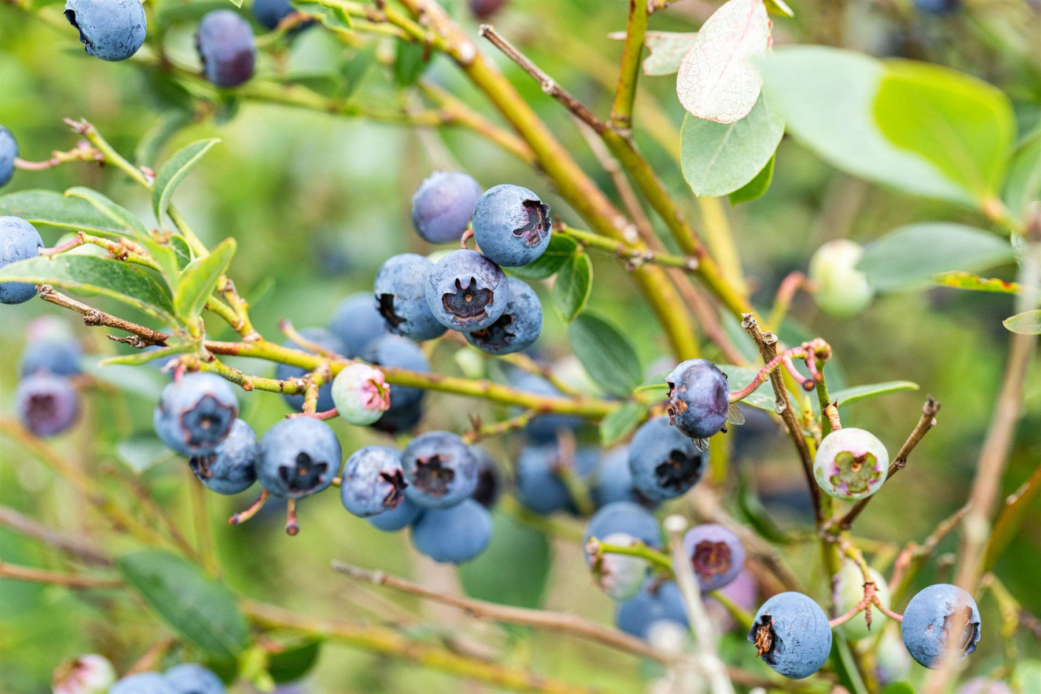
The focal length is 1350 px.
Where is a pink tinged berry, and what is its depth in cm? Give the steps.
Position in the image: (851, 464)
Edges: (813, 472), (888, 456)
Size in the image = sqrt((888 - 813)**2 + (472 - 456)**2) = 77 px
True size ~ 1.2 cm
Depth = focal length * true size / size in the image = 1350 * 1.2 / 77 = 21.0 cm
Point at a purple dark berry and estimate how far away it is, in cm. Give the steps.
Position in the image: (511, 225)
Edges: (490, 188), (531, 261)
Size in the image = sqrt((531 - 490)**2 + (261 - 188)**2) = 84 px
True size ~ 1.4 cm
Depth = focal length * true size / size in the image = 1350 * 1.4 / 84 = 22.5 cm
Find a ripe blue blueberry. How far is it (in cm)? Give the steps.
Position in the image: (791, 635)
Edges: (774, 596), (810, 674)
Size in the image = sqrt((810 - 774)**2 + (674 - 596)**2) = 86 px
True size ~ 1.4 cm
Depth = focal length * true size / size in the image = 1350 * 1.4 / 86 = 22.0 cm
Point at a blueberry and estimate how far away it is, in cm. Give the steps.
Position in the image: (406, 296)
Edges: (395, 255), (417, 340)
Size in the image = sqrt((417 - 395)**2 + (340 - 255)**2) = 88 px
True size ~ 1.6 cm
Depth = focal length * true size / size in the image = 1350 * 1.6 / 88 = 24.5 cm
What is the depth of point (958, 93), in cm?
16.5
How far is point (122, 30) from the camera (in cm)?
24.0
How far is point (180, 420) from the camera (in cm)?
20.5
